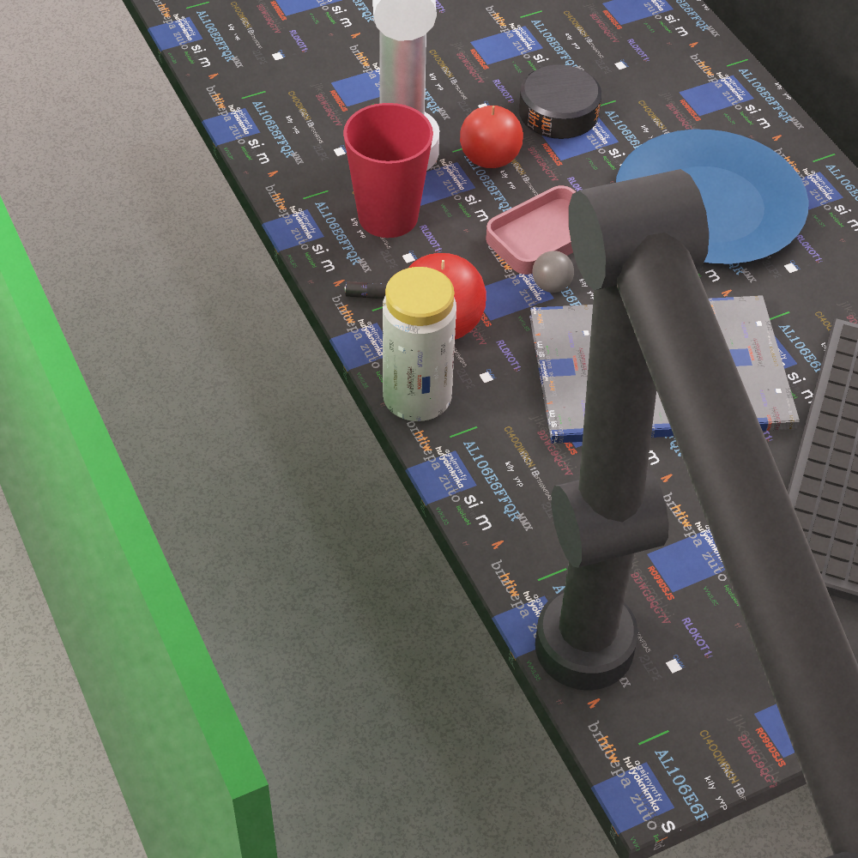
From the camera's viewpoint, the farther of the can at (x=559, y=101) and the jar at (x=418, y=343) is the can.
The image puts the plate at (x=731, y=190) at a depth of 166 cm.
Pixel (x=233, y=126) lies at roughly 171 cm from the camera.
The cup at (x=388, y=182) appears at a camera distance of 154 cm.
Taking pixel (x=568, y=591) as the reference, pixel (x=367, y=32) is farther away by 56 cm.
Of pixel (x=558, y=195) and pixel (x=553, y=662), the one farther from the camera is pixel (x=558, y=195).
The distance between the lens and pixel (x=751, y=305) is 155 cm.
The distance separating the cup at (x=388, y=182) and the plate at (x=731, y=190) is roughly 37 cm.
